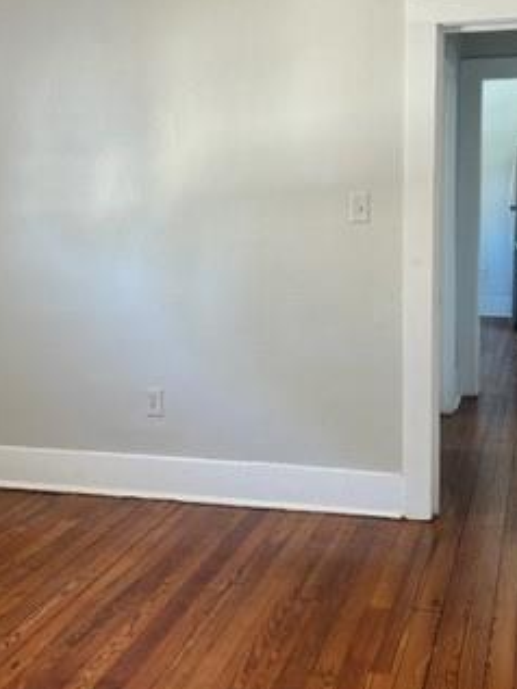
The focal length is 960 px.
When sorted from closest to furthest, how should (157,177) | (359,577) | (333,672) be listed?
(333,672) → (359,577) → (157,177)

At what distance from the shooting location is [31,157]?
13.6 feet

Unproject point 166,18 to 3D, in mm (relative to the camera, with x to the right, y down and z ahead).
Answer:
(-377, -1332, 3856)

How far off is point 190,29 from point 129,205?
2.53 feet

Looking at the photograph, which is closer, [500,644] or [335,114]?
[500,644]

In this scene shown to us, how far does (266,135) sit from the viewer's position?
151 inches

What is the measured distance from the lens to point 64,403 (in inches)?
170

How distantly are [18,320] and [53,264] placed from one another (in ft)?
1.04

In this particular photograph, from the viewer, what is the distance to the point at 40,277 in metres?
4.24

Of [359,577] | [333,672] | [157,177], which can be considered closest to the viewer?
[333,672]

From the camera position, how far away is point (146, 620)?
3081mm

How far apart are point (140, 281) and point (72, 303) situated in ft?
1.11

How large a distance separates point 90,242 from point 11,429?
3.14ft

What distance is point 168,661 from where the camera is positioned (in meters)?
2.82

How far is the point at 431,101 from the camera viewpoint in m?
3.62

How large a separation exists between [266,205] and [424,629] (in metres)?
1.77

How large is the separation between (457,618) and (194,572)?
3.07 ft

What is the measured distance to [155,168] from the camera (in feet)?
13.1

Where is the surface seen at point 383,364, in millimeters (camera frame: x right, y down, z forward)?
(505, 77, 3861)

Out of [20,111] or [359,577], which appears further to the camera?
[20,111]

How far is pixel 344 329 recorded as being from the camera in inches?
153

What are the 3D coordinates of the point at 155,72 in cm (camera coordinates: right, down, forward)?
(-43, -112, 391)

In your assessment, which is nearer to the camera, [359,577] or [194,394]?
[359,577]
